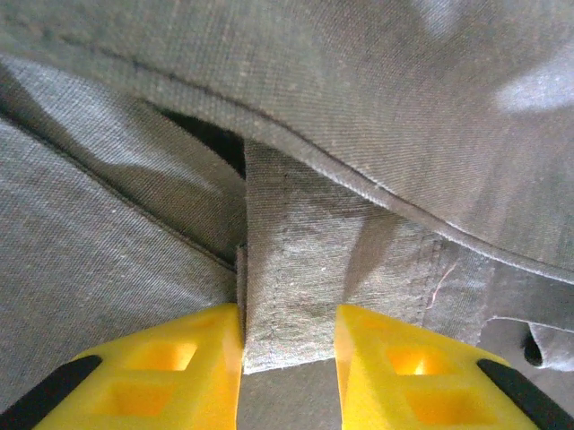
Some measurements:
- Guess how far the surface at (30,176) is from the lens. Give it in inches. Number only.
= 2.8
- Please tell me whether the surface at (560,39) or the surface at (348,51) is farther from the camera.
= surface at (560,39)
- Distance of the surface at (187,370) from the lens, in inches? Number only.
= 2.4
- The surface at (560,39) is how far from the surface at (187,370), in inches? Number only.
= 5.4
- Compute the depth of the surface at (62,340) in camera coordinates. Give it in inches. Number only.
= 3.6
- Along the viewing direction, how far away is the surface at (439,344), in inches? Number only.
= 2.7
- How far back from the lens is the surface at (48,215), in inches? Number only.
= 3.0
